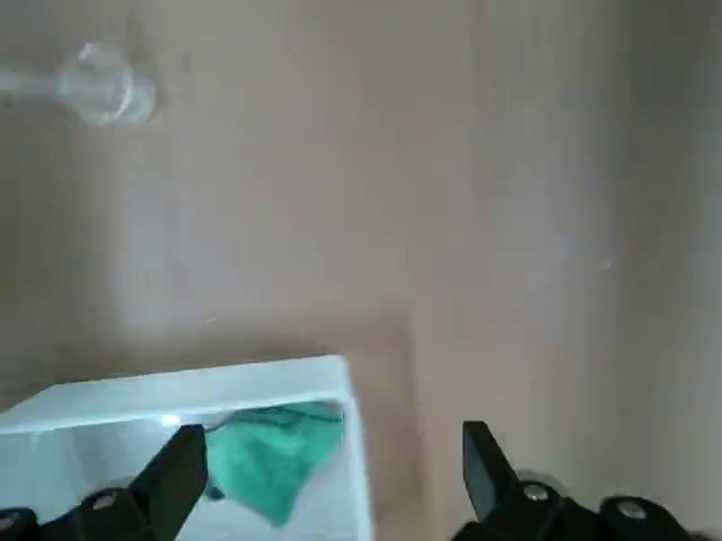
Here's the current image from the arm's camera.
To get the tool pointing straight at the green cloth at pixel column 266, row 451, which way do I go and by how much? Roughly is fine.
Left: 81 millimetres, down: 139 millimetres
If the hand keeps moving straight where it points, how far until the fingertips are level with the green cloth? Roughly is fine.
231 millimetres
